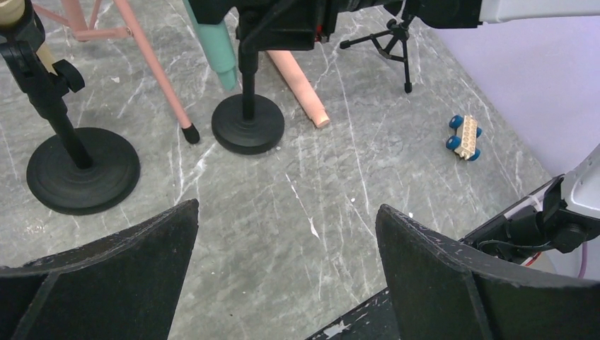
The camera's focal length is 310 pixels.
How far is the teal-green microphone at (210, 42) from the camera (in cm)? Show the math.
Real size ≈ 3.2 cm
Opposite edges: (201, 47), (228, 36)
Apparent size = √((228 − 201)² + (47 − 36)²) = 29 px
Depth = focal length × real size / apparent size = 310 × 3.2 / 29 = 34.2 cm
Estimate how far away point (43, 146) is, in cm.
35.6
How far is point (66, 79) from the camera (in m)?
0.27
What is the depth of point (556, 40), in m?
0.65
